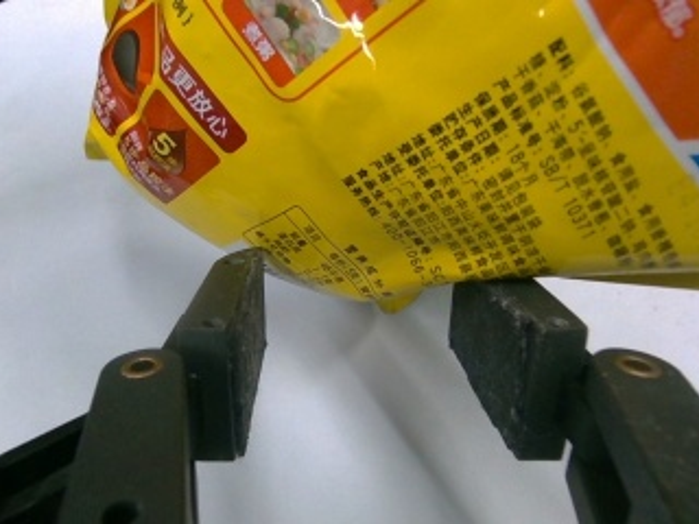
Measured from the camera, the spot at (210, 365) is 70 mm away.
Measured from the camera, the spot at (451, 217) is 74 mm away.
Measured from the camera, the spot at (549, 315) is 75 mm away.
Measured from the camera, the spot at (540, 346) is 72 mm away.
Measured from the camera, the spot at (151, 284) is 170 mm away.
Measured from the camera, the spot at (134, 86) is 79 mm away.
